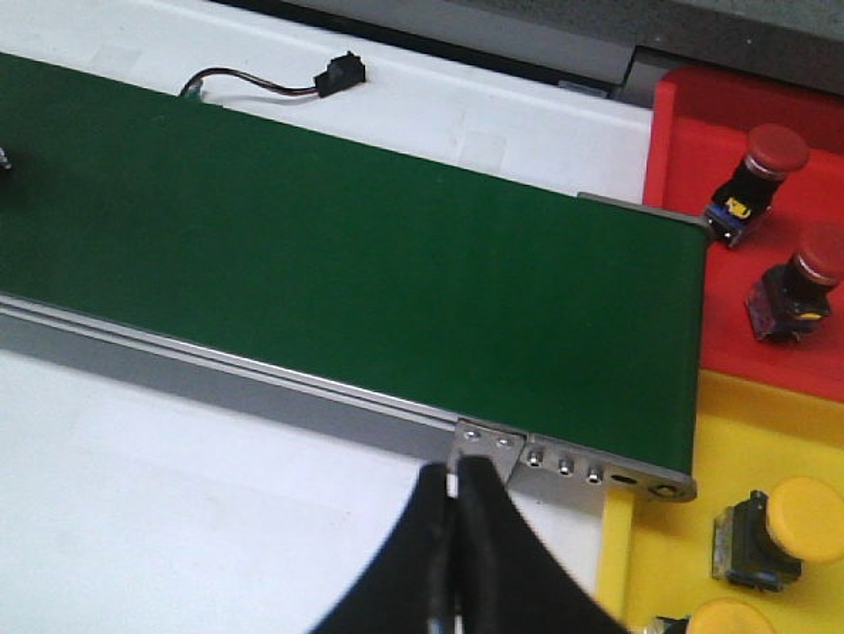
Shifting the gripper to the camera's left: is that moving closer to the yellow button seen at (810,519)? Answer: No.
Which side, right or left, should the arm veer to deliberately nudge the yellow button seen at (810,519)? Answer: Right.
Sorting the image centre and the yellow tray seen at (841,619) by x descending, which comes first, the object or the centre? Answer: The object.
